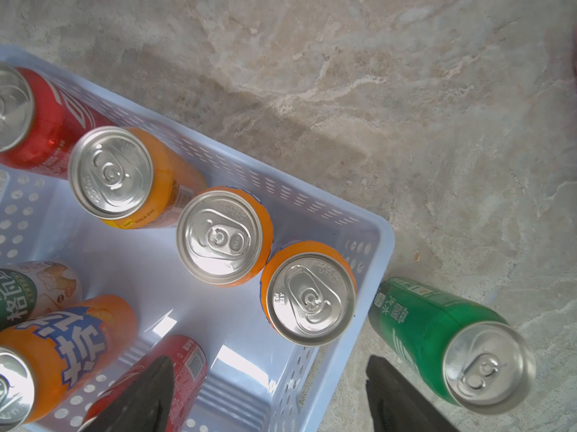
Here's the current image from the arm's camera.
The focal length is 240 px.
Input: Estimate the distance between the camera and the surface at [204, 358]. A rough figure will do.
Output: 24cm
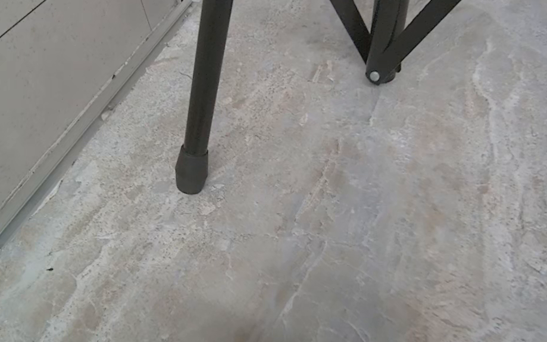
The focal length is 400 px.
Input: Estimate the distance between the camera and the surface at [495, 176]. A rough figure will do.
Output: 22cm
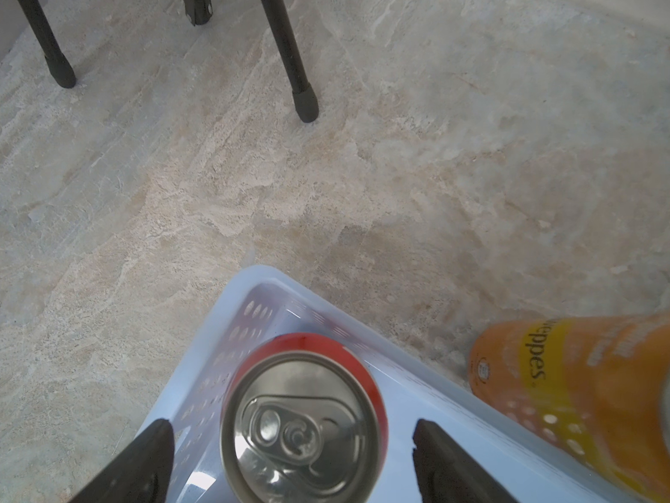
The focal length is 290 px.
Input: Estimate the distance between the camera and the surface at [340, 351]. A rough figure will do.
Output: 11cm
